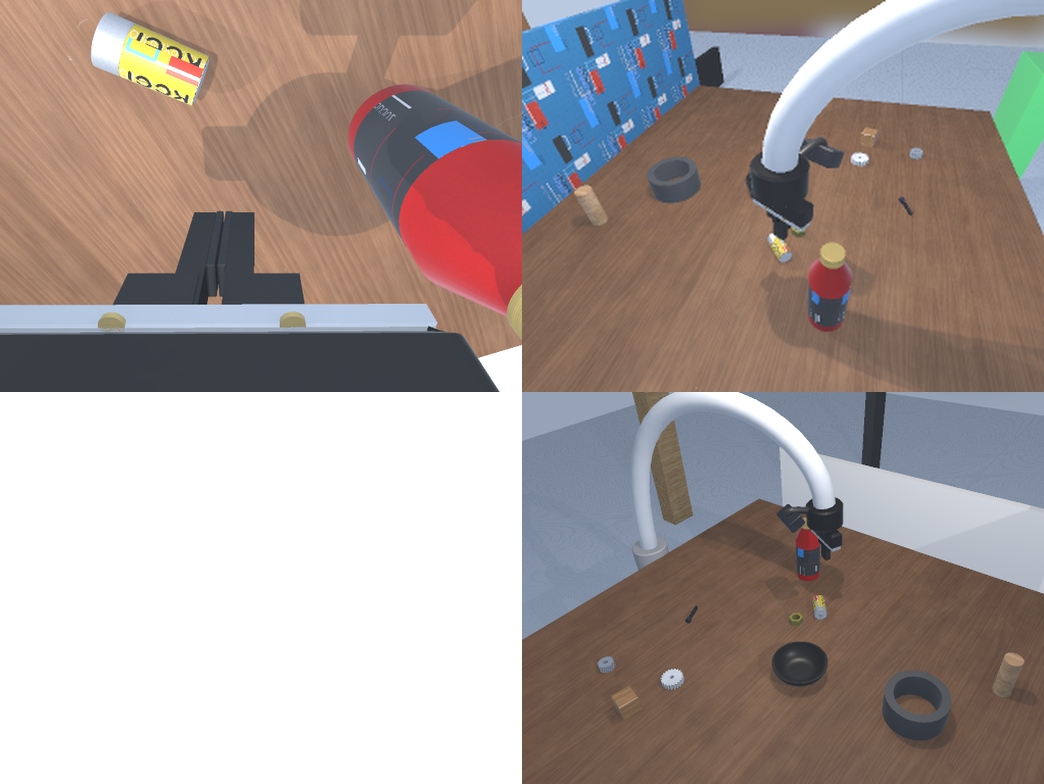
How far is the bottle seen at (447, 191) away from the battery seen at (148, 58) (mm)?
137 mm

How far is the spot at (392, 245) away from the spot at (483, 18) (mm)?
145 mm

How far is the spot at (415, 339) away from the spot at (460, 119) (mm)?
110 mm

How far is the spot at (38, 299) away from the spot at (445, 147) (mm)?
291 mm

